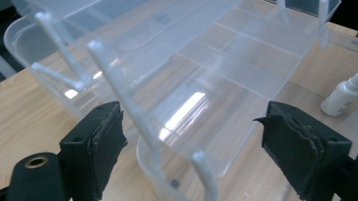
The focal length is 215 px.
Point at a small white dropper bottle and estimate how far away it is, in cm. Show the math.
Pixel: (346, 93)
Endpoints: (339, 83), (355, 99)
Size in pixels = √((355 − 339)² + (99 − 83)²) = 23 px
Real size ≈ 3.1 cm
Distance from the camera = focal length × real size ÷ size in pixels = 215 × 3.1 ÷ 23 = 29.0 cm
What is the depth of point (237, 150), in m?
0.305
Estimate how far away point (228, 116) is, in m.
0.336
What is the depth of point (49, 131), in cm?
32.3
